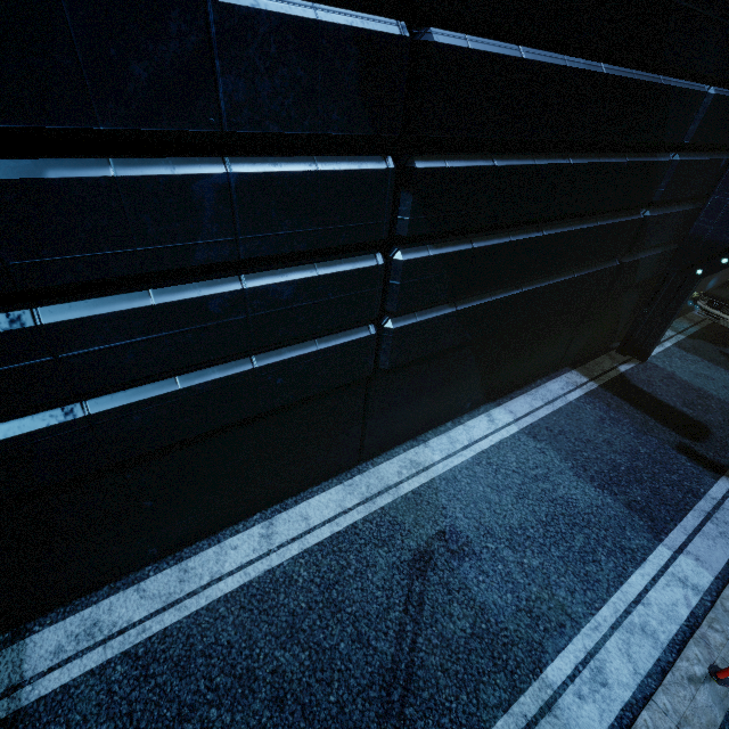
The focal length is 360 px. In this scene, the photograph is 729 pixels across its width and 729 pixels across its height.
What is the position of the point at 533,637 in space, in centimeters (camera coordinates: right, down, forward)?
(219, 354, 473)

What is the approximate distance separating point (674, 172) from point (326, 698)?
32.0ft

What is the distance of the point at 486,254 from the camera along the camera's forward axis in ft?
16.3

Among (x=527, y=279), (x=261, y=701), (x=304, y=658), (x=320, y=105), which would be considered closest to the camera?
(x=320, y=105)

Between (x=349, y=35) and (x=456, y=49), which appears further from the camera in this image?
(x=456, y=49)

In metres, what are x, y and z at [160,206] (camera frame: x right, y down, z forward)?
(-1.49, -1.15, 2.65)

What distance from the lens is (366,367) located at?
16.0 ft

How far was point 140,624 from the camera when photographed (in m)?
4.52

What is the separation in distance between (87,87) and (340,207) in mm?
1902

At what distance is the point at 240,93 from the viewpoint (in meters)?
2.54

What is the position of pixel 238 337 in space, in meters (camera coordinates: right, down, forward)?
(-1.24, -0.26, 3.59)

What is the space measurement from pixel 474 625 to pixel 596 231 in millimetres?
6389

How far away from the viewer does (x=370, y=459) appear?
679 cm

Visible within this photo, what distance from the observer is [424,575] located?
5.23m

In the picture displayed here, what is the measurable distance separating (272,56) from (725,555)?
8.91 m

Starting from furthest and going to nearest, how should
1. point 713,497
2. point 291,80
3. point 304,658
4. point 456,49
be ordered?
point 713,497 > point 304,658 > point 456,49 > point 291,80

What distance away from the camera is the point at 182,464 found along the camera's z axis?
437 cm

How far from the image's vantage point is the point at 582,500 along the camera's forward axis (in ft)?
21.1

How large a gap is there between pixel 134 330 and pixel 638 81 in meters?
6.63

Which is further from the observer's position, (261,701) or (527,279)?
(527,279)

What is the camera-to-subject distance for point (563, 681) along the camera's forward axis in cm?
439

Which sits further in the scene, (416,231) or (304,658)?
(304,658)

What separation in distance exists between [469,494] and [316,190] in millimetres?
5423
